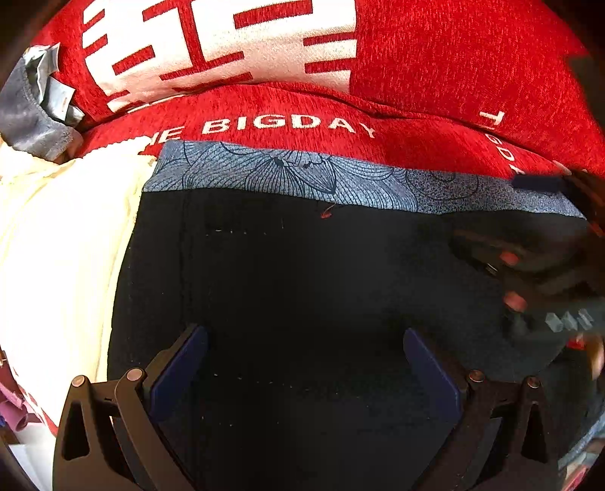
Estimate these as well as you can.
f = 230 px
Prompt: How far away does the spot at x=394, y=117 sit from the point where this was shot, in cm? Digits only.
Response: 24.9

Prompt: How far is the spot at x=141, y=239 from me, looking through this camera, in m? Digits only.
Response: 0.130

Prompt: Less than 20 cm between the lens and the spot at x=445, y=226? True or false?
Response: True

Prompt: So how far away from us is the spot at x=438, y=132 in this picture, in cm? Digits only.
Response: 21.7

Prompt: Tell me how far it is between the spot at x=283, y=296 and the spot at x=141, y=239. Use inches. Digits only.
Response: 4.1

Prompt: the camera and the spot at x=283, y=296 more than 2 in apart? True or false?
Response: True

